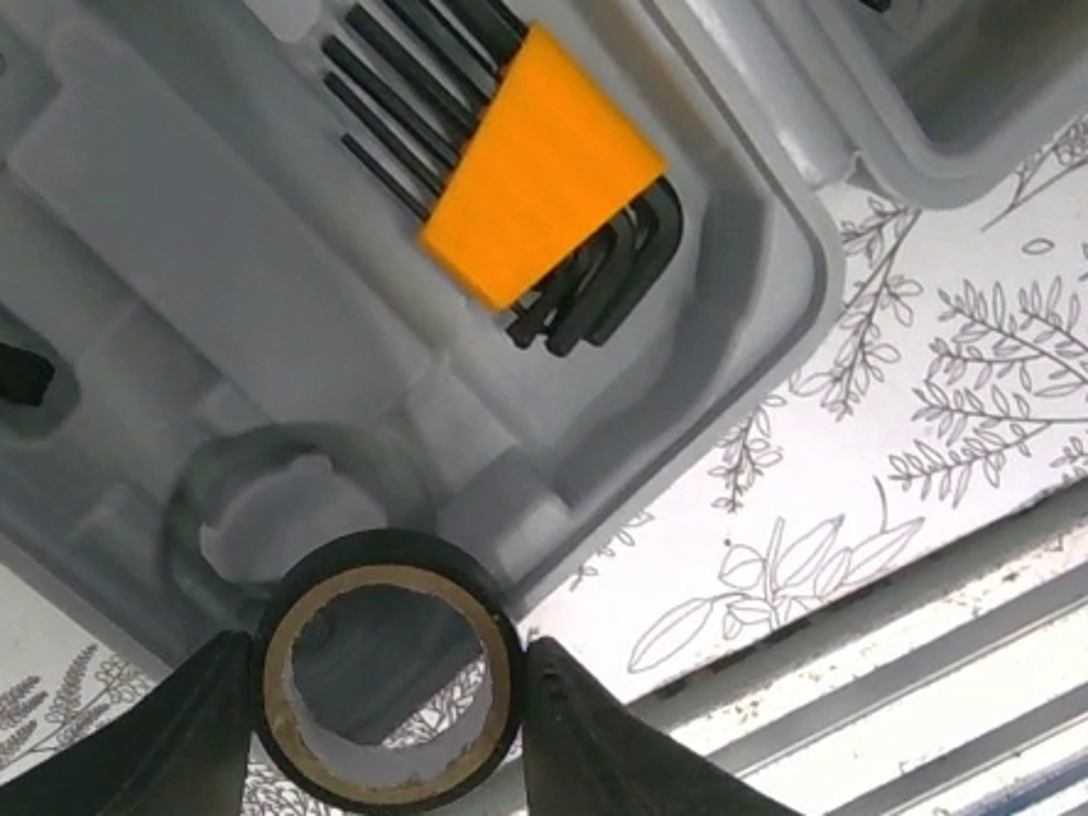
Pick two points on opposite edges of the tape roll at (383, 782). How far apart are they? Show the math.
Real span: about 4.4 cm
Edges: (389, 530), (389, 814)
Span in the image = 814 - 530 = 284 px
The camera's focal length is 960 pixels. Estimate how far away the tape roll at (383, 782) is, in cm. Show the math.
Depth = focal length * real span / span in the image = 960 * 4.4 / 284 = 14.9 cm
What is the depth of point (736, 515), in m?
0.18
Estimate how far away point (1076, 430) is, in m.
0.18
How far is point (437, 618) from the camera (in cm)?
16.0
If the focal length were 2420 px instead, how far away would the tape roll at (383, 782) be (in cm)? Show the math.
Depth = focal length * real span / span in the image = 2420 * 4.4 / 284 = 37.5 cm
